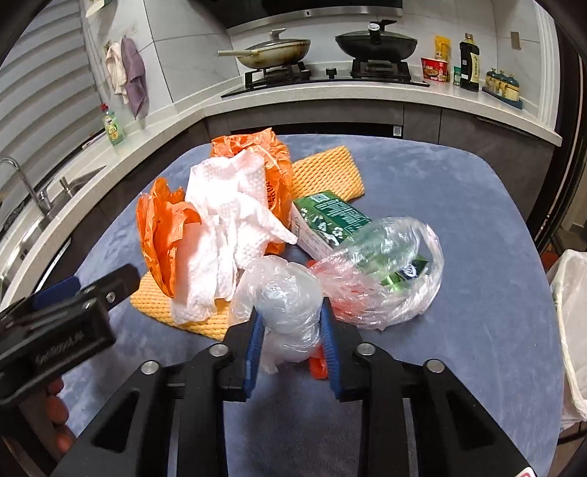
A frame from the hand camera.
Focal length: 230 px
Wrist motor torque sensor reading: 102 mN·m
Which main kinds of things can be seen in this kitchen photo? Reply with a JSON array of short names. ["table", "gripper", "clear plastic bag", "orange wrapper", "crumpled white cloth or paper", "yellow textured cloth", "green box", "stove", "frying pan", "wok", "sink", "bottles", "trash bin"]
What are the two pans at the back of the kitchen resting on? On the stove
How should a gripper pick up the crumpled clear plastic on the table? Pinch a bunched fold of it firmly and lift slowly so it doesn't slip or snag other items.
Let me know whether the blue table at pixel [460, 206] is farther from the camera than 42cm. No
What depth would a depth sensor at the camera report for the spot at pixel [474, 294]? 16.0cm
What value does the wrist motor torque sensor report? The wrist motor torque sensor reports 102 mN·m.
